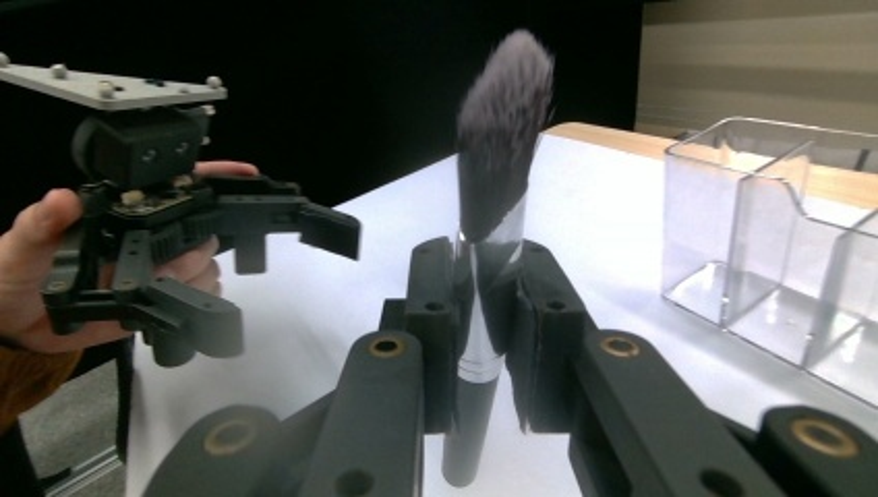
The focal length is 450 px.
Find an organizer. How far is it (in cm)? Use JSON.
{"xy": [769, 257], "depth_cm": 21.0}
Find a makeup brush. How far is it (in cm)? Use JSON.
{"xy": [495, 206], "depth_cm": 7.5}
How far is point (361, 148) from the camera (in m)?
0.902
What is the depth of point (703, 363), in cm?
23.8
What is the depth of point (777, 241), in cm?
20.4
